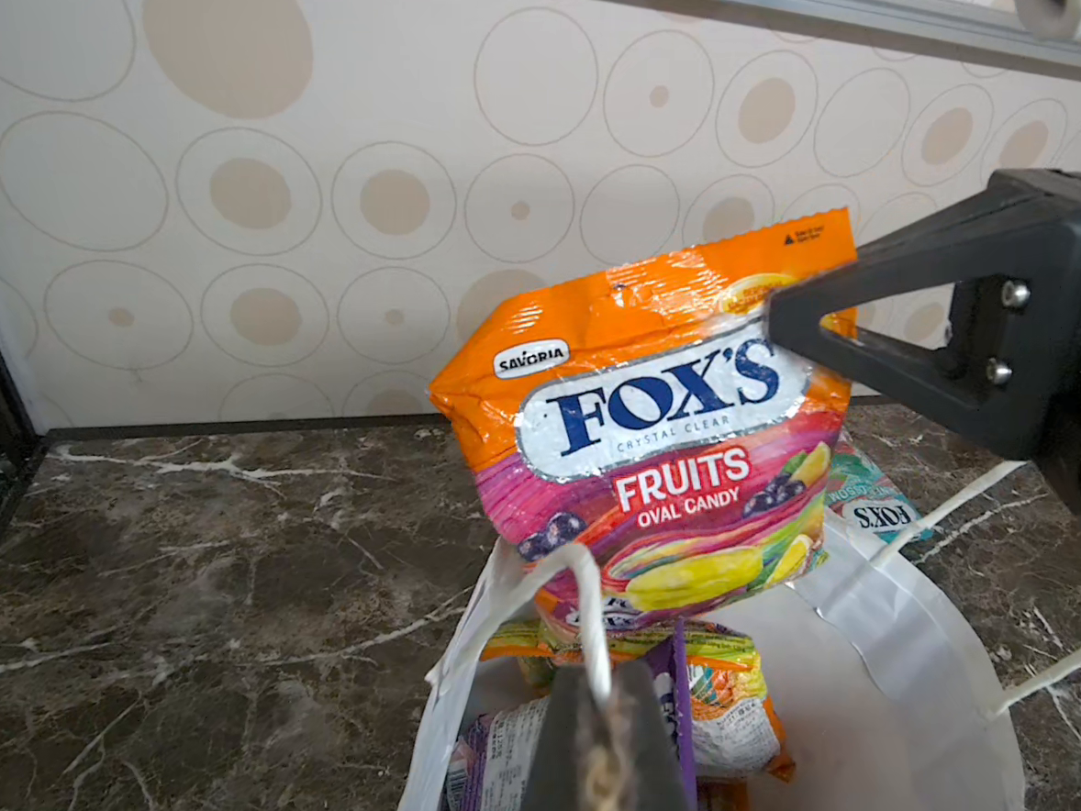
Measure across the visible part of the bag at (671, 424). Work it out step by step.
Real size ≈ 12.4 cm
Edge pixels: (628, 266), (720, 604)
Apparent size = √((720 - 628)² + (604 - 266)²) = 350 px
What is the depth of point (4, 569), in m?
0.441
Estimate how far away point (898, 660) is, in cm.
27.9
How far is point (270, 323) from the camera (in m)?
0.569
